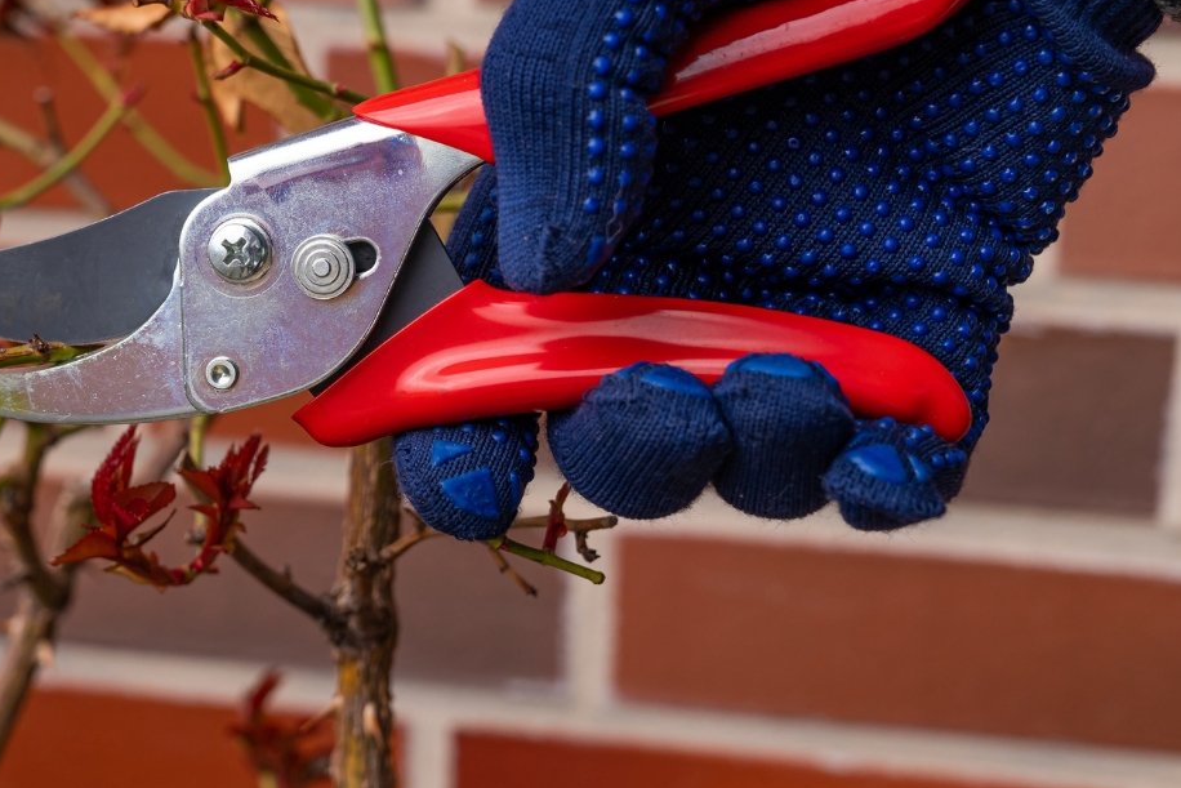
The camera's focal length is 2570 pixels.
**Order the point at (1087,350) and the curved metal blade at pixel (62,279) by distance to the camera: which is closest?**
The curved metal blade at pixel (62,279)

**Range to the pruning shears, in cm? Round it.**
50 cm

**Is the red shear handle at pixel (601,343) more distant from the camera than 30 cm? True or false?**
True

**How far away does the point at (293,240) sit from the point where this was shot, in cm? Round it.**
50 cm

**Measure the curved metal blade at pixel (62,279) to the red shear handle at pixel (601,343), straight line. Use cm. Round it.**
10 cm

